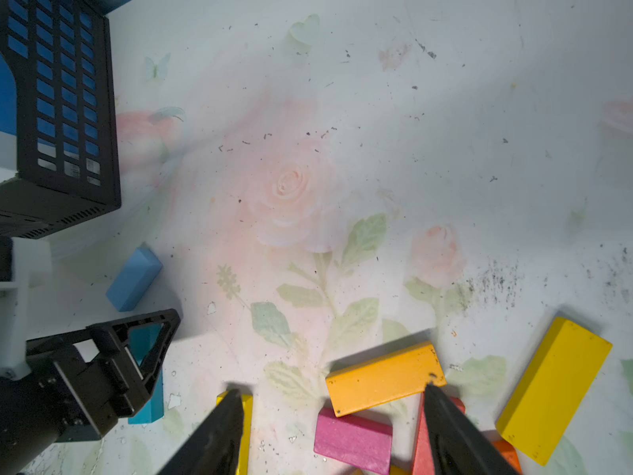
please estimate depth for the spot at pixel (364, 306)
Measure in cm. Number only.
23.0

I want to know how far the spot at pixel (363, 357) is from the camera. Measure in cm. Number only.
22.5

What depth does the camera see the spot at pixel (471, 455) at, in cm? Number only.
6.2

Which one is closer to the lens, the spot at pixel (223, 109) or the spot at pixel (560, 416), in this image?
spot at pixel (560, 416)

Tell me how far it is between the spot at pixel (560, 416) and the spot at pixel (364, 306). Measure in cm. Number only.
14.6

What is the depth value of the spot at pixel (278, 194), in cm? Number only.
26.9

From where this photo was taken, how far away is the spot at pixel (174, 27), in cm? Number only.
34.4

